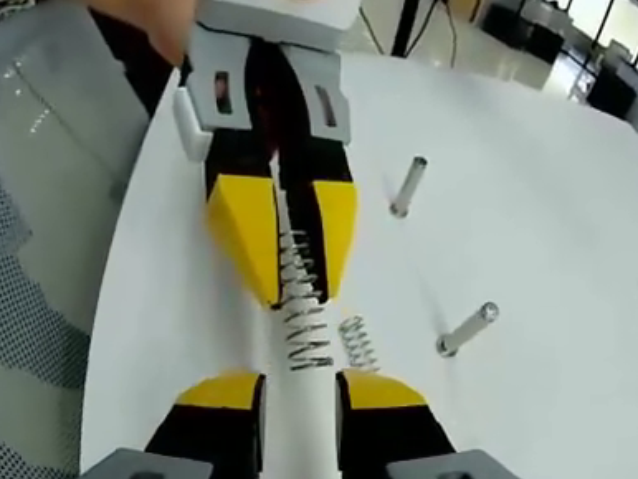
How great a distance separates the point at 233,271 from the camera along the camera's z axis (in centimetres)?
23.7

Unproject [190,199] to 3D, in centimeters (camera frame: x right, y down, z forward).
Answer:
(-10.5, -3.3, 27.2)

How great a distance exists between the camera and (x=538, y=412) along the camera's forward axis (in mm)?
198

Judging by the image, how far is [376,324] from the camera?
229 millimetres

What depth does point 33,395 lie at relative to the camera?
0.160 m

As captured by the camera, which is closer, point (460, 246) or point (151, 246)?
point (151, 246)

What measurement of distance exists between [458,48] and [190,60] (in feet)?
12.328

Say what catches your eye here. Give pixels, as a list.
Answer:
- held spring (299,296)

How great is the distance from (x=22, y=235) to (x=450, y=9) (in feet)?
17.638

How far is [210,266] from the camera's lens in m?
0.236

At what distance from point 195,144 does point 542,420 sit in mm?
283

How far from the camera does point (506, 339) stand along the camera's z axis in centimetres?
23.4

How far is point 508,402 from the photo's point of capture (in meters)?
0.202

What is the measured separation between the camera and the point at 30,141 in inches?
7.64

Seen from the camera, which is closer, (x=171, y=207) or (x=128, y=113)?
(x=171, y=207)

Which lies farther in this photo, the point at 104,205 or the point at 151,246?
the point at 104,205

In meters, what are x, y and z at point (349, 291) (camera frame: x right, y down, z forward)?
(0.022, 0.036, 0.242)

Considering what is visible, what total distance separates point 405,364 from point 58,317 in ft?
0.822
